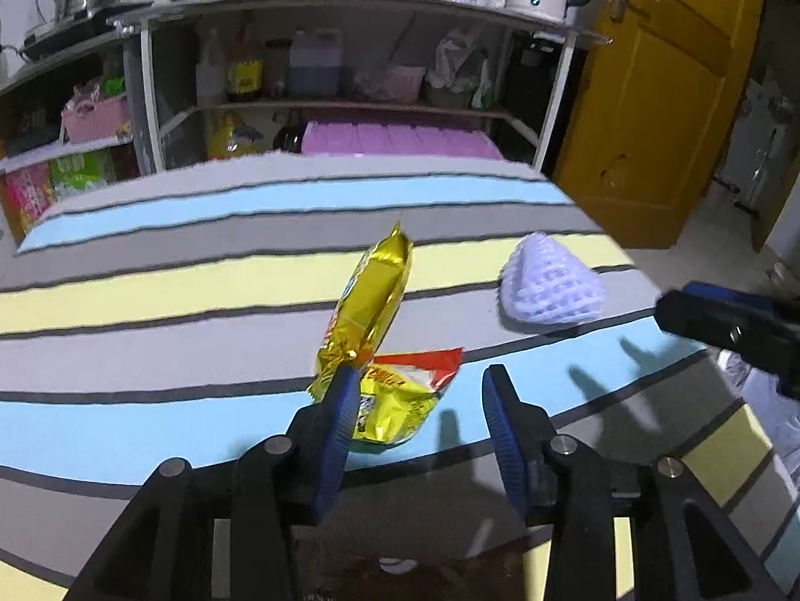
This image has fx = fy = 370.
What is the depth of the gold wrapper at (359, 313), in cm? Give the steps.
Real size ≈ 2.8 cm
Edges: (337, 302), (387, 327)
Size in pixels = √((387 - 337)² + (327 - 302)²) = 56 px
Depth = focal length × real size / size in pixels = 370 × 2.8 / 56 = 18.5 cm
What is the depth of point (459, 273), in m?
0.25
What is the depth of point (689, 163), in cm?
111.8
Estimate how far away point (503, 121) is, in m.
1.14
